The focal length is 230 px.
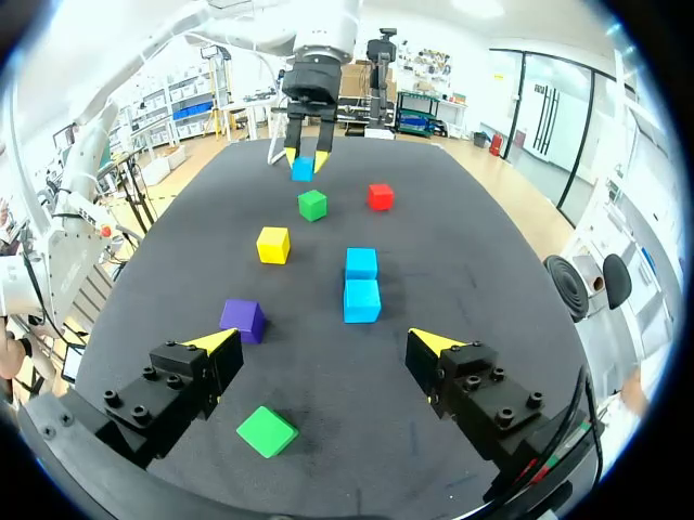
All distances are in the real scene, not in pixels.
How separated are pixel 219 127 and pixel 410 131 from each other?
134.05 inches

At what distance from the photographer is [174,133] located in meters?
3.191

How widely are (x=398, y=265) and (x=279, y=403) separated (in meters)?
0.197

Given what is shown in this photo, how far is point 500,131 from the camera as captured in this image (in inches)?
125.98

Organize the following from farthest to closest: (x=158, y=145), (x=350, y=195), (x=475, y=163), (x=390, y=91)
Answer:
(x=158, y=145) → (x=390, y=91) → (x=475, y=163) → (x=350, y=195)

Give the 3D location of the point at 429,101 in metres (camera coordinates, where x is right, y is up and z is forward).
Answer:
(1.834, 2.815, 3.314)

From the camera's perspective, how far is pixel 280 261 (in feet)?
0.856

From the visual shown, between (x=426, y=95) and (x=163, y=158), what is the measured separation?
4.307 metres

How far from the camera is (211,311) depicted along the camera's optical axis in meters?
0.213

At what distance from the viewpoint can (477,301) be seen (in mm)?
225

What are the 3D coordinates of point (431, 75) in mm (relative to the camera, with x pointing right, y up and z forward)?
(1915, 3410, 3125)

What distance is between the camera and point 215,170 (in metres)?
0.465

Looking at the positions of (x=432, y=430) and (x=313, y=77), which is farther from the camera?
(x=313, y=77)

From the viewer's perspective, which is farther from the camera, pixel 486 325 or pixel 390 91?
pixel 390 91

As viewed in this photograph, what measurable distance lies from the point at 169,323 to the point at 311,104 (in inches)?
13.68

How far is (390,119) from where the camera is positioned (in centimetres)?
314.3

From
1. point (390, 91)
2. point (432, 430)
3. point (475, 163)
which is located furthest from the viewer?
point (390, 91)

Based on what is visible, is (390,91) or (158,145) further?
(158,145)

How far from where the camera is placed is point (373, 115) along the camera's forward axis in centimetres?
226.1

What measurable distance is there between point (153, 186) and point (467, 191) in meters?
3.098

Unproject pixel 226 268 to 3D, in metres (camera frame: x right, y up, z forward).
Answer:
(-0.127, -0.020, 0.256)

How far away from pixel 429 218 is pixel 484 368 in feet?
1.019

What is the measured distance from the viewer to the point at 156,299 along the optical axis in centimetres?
21.5
